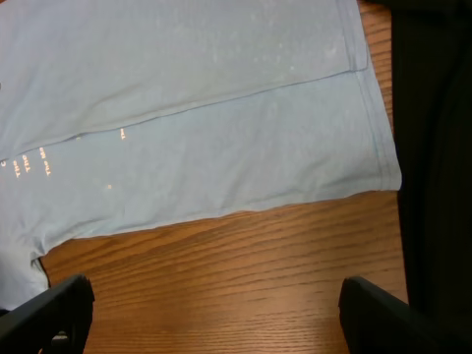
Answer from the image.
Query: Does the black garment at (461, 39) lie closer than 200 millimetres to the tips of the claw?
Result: no
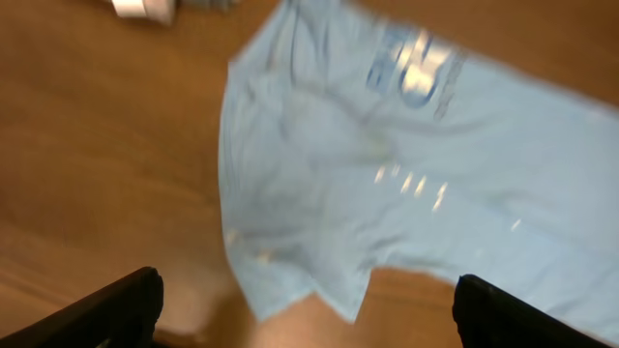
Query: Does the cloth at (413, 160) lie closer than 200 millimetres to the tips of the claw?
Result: no
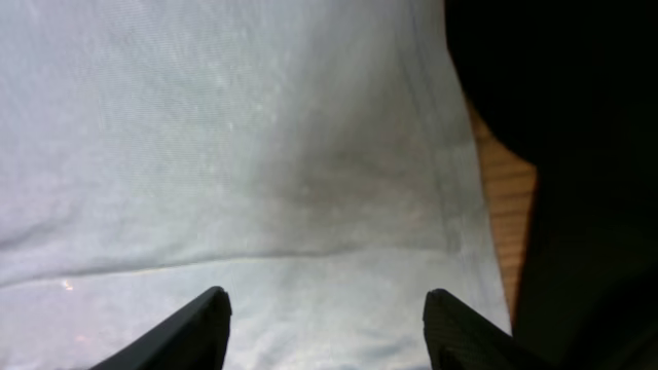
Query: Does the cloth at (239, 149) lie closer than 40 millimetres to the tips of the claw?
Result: no
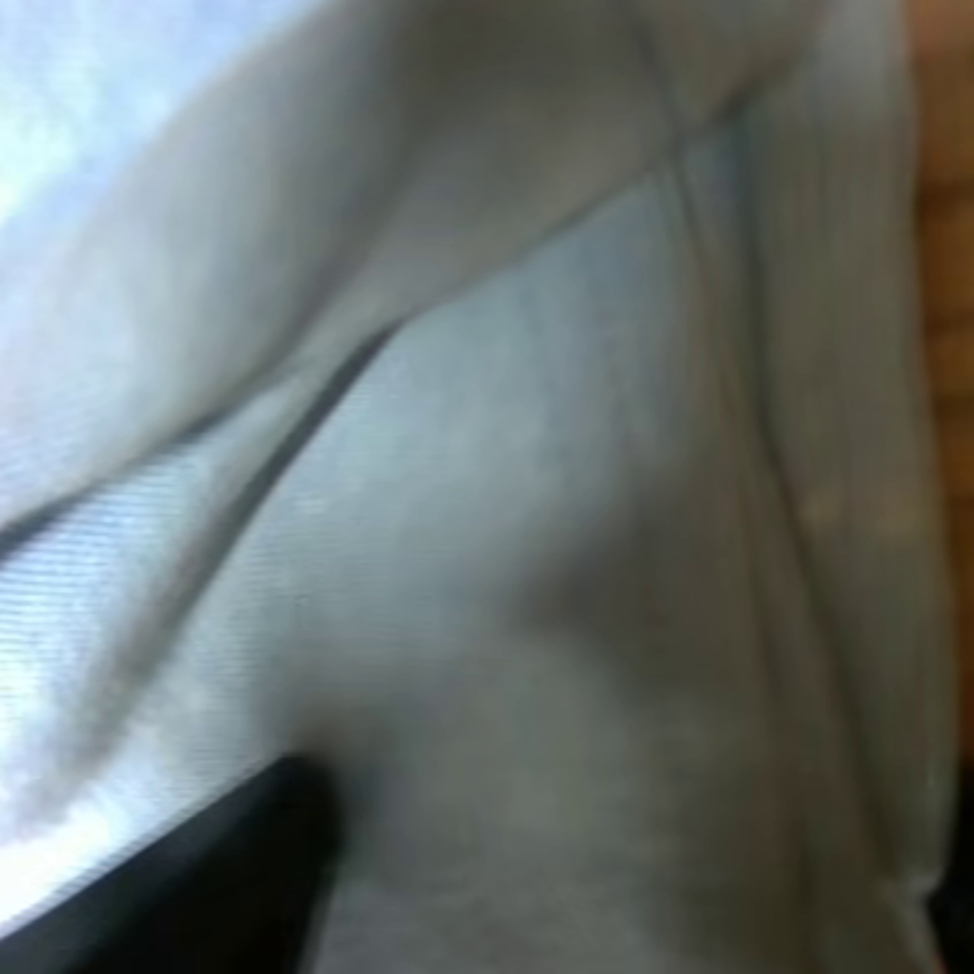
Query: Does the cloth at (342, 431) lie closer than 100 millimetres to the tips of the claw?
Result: yes
